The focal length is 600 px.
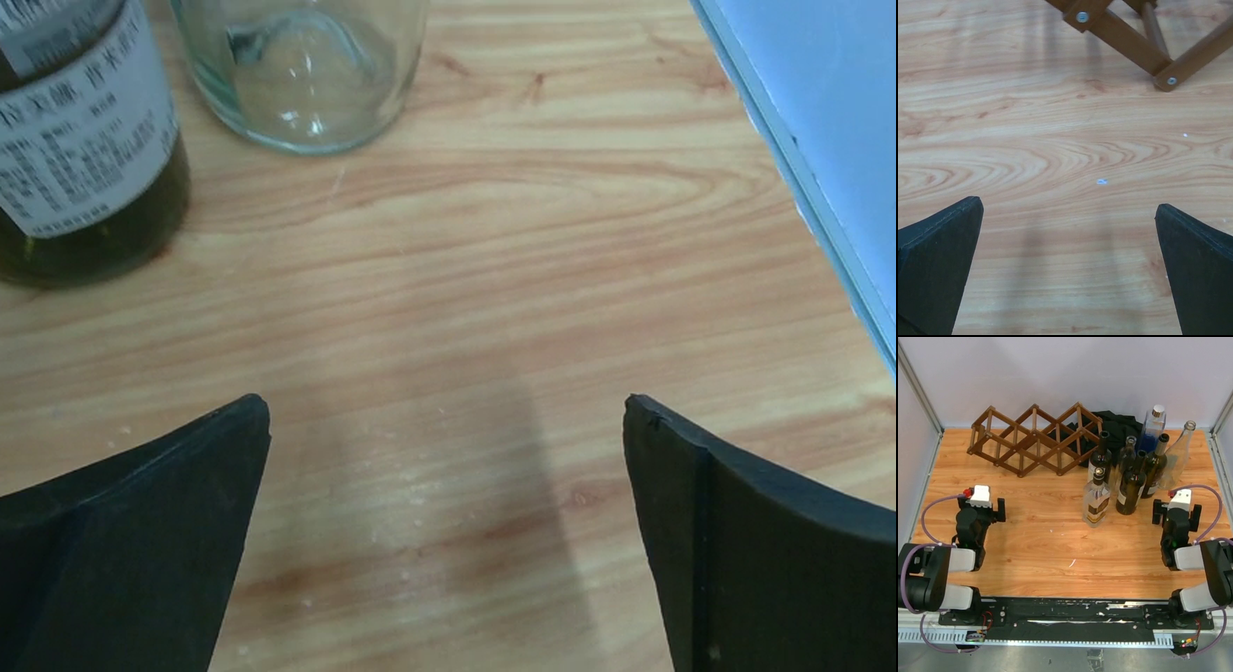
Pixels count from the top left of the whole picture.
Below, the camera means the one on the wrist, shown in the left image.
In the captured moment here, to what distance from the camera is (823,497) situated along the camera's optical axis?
0.08 m

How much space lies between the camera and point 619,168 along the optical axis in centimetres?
24.9

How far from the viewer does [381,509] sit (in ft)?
0.59

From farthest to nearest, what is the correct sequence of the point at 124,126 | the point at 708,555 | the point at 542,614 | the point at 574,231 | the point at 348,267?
the point at 574,231 > the point at 348,267 > the point at 542,614 > the point at 124,126 > the point at 708,555

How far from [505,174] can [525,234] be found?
1.09 inches

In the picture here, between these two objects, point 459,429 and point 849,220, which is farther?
point 849,220

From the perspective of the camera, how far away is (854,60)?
0.30m

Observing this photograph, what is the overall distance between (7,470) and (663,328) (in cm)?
21.1

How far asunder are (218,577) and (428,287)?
0.12 meters

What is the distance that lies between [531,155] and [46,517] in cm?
20.9

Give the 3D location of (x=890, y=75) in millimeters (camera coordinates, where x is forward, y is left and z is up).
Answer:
(283, -217, 127)

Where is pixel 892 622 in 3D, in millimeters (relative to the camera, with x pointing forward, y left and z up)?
(54, -42, -27)

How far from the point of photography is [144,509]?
0.10 m

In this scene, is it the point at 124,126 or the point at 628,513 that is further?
the point at 628,513

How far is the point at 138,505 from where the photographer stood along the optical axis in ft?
0.30

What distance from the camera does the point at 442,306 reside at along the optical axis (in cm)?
20.9

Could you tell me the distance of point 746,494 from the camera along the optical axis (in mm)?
84

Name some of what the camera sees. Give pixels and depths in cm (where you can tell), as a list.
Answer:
- clear glass bottle [299, 71]
- labelled dark green bottle [35, 154]: 13.6 cm
